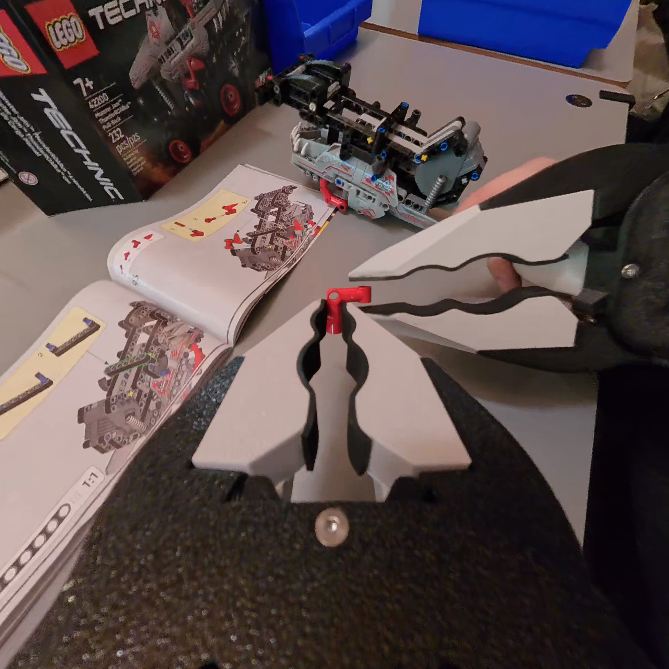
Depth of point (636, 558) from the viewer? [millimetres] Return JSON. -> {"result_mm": 157}
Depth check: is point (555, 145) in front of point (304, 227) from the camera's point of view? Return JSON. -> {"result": false}
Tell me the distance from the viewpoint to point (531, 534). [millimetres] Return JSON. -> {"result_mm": 53}
